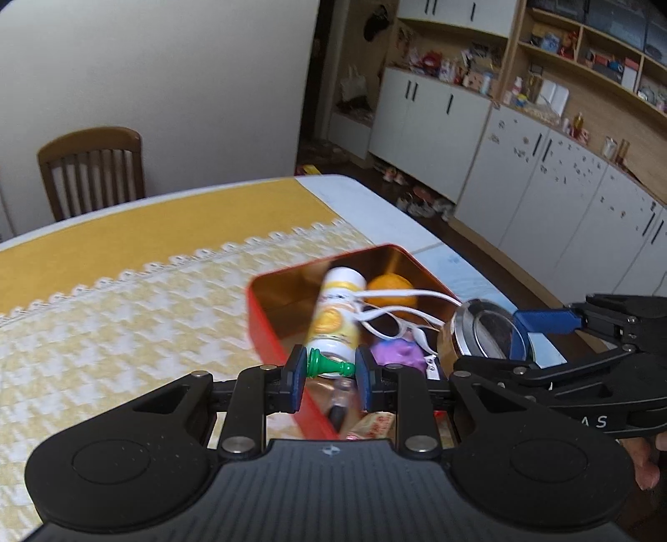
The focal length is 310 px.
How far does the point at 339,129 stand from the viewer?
2.789 m

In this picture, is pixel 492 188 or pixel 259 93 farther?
pixel 492 188

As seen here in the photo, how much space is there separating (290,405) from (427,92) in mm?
2368

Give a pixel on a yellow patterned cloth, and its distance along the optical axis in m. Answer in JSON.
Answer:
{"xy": [125, 309], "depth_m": 0.289}

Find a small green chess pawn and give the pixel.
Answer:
(330, 365)

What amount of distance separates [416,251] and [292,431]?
0.330 metres

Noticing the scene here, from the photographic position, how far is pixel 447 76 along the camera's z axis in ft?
6.496

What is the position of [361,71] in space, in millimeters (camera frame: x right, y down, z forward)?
(304, -2016, 2562)

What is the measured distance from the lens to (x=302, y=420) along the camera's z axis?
0.218 metres

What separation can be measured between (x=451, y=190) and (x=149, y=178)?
1.867 meters

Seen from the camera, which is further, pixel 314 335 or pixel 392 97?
pixel 392 97

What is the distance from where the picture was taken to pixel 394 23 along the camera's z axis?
183.5 cm

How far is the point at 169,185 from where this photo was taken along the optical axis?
106.8cm

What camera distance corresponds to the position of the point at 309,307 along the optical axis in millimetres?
333

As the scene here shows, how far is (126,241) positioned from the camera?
369mm

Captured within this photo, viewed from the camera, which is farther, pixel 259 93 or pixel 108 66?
pixel 259 93

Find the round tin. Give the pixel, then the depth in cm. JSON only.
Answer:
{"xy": [483, 334], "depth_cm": 18.0}

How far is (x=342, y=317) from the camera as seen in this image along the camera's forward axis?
26.6 cm

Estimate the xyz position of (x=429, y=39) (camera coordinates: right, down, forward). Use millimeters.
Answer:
(820, -1982, 1943)

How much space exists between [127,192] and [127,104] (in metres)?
0.317

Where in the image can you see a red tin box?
(267, 325)
